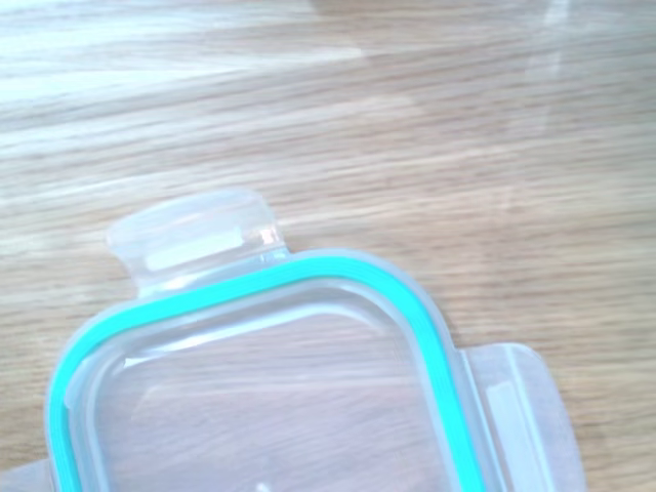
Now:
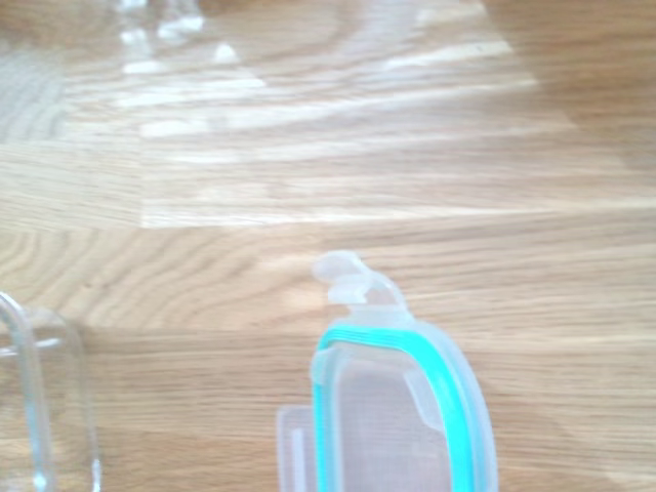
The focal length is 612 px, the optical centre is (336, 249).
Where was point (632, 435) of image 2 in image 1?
[336, 336]
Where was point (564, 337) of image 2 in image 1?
[256, 226]
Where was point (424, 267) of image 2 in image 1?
[87, 152]
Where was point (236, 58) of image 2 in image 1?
out of view
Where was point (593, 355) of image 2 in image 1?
[289, 244]
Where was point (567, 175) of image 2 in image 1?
[250, 25]
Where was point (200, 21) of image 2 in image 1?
out of view
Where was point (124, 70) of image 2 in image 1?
out of view
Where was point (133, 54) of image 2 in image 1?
out of view
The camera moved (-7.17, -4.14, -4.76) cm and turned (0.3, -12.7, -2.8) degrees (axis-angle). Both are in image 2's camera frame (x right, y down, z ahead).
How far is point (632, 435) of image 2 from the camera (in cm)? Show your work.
Same point in image 1: (336, 336)
Lens distortion: small
Without the rotation = (336, 336) rotated by (-0.3, 12.7, 2.8) degrees = (469, 345)
Shift in x = 469 - 632 = -163 px
Pixels from centre = 469 - 336 = 133 px
Depth = (focal length × move right - pixels from centre × move ahead) / shift = (612 × (-7.17) - 133 × (-4.76)) / (-163) = (-4388.04 - (-633.08)) / (-163) = -3754.96 / (-163) = 23.0 cm
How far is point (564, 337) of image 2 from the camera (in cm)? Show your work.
Same point in image 1: (256, 226)
Lens distortion: small
Without the rotation = (256, 226) rotated by (-0.3, 12.7, 2.8) degrees = (393, 229)
Shift in x = 393 - 564 = -171 px
Pixels from centre = 393 - 336 = 57 px
Depth = (focal length × move right - pixels from centre × move ahead) / shift = (612 × (-7.17) - 57 × (-4.76)) / (-171) = (-4388.04 - (-271.32)) / (-171) = -4116.72 / (-171) = 24.1 cm
